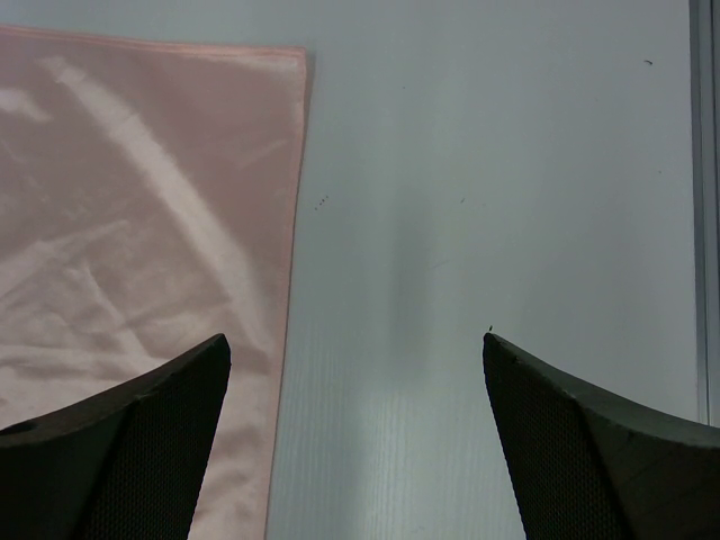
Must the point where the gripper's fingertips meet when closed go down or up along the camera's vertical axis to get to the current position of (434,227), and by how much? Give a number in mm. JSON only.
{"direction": "up", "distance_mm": 53}

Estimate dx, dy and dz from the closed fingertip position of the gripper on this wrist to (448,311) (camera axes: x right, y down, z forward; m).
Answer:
(0.067, 0.008, 0.169)

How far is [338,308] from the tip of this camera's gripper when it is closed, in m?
0.167

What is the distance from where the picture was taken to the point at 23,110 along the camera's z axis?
32.4 cm

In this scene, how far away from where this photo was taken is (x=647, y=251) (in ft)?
1.080

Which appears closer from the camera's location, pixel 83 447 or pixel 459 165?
pixel 83 447

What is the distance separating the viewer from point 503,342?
13.4 centimetres

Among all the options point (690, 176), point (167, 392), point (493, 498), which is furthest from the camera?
point (690, 176)

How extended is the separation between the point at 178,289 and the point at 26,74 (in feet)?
0.661

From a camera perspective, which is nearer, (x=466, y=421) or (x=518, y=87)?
(x=466, y=421)

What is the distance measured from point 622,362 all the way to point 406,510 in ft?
0.618

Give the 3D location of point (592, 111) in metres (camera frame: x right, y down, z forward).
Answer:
(0.183, -0.125, 0.341)

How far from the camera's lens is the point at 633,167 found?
1.105ft

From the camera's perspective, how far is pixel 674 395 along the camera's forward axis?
318 mm

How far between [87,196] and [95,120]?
0.190 ft

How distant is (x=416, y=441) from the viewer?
0.307 metres

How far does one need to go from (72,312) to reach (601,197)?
1.305ft

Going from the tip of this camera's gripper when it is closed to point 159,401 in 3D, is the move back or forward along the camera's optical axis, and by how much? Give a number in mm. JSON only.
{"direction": "back", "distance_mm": 54}

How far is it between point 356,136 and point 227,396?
21.0cm

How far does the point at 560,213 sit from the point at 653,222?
2.85 inches

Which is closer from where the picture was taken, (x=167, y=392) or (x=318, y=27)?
(x=167, y=392)

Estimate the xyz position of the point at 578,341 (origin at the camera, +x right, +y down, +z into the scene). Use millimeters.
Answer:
(161, 51, 319)

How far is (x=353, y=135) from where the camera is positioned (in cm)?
33.1

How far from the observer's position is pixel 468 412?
1.019ft

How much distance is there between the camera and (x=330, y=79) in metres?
0.336

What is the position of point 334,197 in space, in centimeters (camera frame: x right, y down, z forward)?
(-1.7, -5.4, 32.5)

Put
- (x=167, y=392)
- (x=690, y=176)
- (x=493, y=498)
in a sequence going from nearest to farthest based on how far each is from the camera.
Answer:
1. (x=167, y=392)
2. (x=493, y=498)
3. (x=690, y=176)
